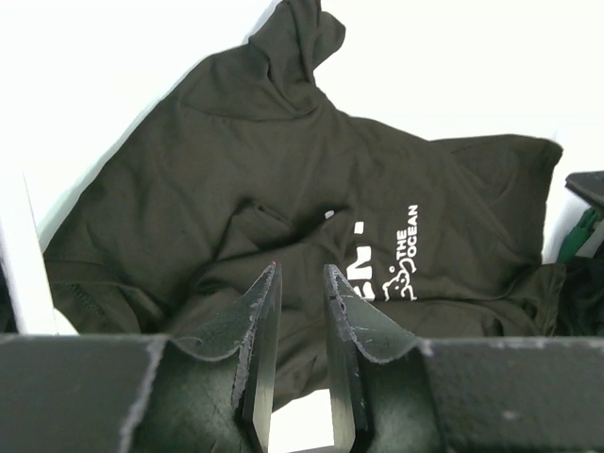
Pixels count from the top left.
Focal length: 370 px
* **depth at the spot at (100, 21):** 25 centimeters.
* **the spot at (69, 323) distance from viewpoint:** 26 centimeters.
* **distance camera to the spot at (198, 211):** 30 centimeters.
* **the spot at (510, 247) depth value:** 51 centimeters.
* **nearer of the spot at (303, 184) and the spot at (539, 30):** The spot at (303, 184).
